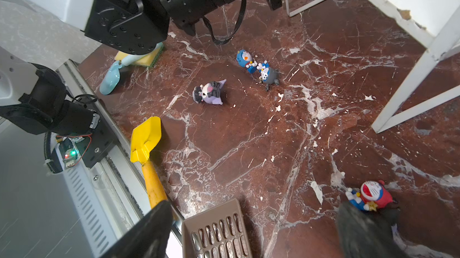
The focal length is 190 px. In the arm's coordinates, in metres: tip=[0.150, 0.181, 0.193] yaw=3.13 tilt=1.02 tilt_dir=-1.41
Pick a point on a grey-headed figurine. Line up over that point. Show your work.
Grey-headed figurine: pixel (270, 75)
Where the gripper would land: (288, 214)
Error right in the image ≈ -0.007 m
Error up in the image ≈ 0.202 m
Image right, in the arm's axes = (cos(yaw), sin(yaw)) = (cos(3.13), sin(3.13)) = (-1.000, 0.012)
Image up, in the arm's axes = (-sin(yaw), cos(yaw)) = (-0.012, -1.000)
Move = error right × image right + error up × image up = -0.007 × (-1.000, 0.012) + 0.202 × (-0.012, -1.000) = (0.005, -0.202) m
Target = tip + move = (0.150, 0.181) + (0.005, -0.202) = (0.155, -0.021) m
Distance to move = √(0.005² + (-0.202)²) = 0.202 m
Already lined up (within 0.02 m)? 0.202 ≥ 0.02, so no
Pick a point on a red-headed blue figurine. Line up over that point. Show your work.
Red-headed blue figurine: pixel (372, 194)
Where the gripper would land: (288, 214)
Error right in the image ≈ 0.102 m
Error up in the image ≈ 0.017 m
Image right, in the arm's axes = (cos(yaw), sin(yaw)) = (cos(3.13), sin(3.13)) = (-1.000, 0.012)
Image up, in the arm's axes = (-sin(yaw), cos(yaw)) = (-0.012, -1.000)
Move = error right × image right + error up × image up = 0.102 × (-1.000, 0.012) + 0.017 × (-0.012, -1.000) = (-0.102, -0.016) m
Target = tip + move = (0.150, 0.181) + (-0.102, -0.016) = (0.048, 0.165) m
Distance to move = √((-0.102)² + (-0.016)²) = 0.103 m
Already lined up (within 0.02 m)? 0.103 ≥ 0.02, so no
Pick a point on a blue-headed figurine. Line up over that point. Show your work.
Blue-headed figurine: pixel (245, 58)
Where the gripper would land: (288, 214)
Error right in the image ≈ -0.053 m
Error up in the image ≈ 0.250 m
Image right, in the arm's axes = (cos(yaw), sin(yaw)) = (cos(3.13), sin(3.13)) = (-1.000, 0.012)
Image up, in the arm's axes = (-sin(yaw), cos(yaw)) = (-0.012, -1.000)
Move = error right × image right + error up × image up = -0.053 × (-1.000, 0.012) + 0.250 × (-0.012, -1.000) = (0.050, -0.251) m
Target = tip + move = (0.150, 0.181) + (0.050, -0.251) = (0.200, -0.070) m
Distance to move = √(0.050² + (-0.251)²) = 0.256 m
Already lined up (within 0.02 m)? 0.256 ≥ 0.02, so no
